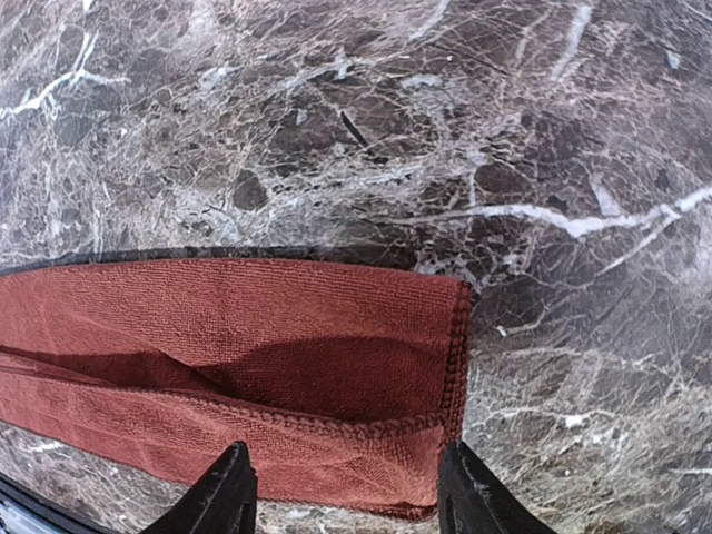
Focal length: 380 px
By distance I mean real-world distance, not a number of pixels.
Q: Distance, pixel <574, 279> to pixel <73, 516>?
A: about 16.8 inches
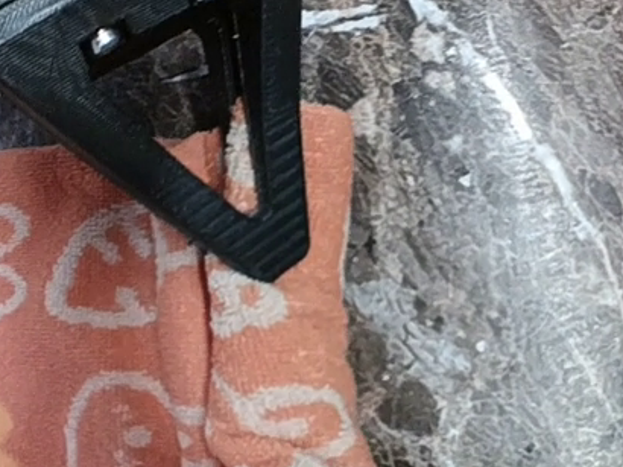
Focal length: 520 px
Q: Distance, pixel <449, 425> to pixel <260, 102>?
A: about 3.9 inches
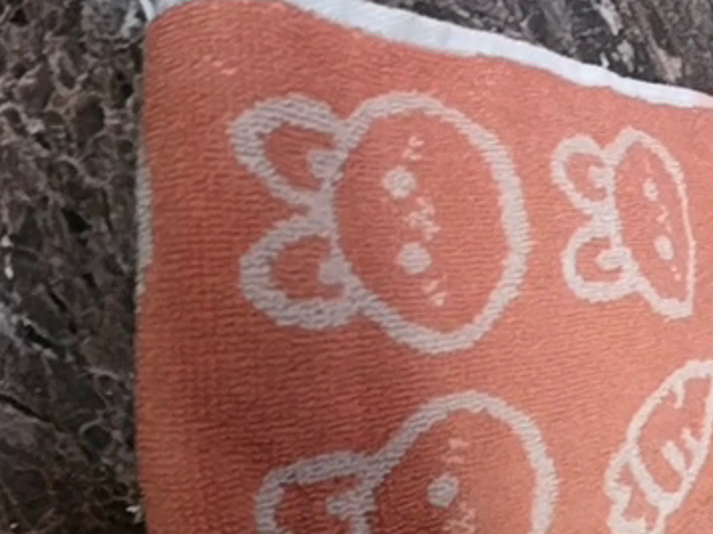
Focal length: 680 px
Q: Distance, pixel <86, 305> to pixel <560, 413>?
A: about 3.8 inches
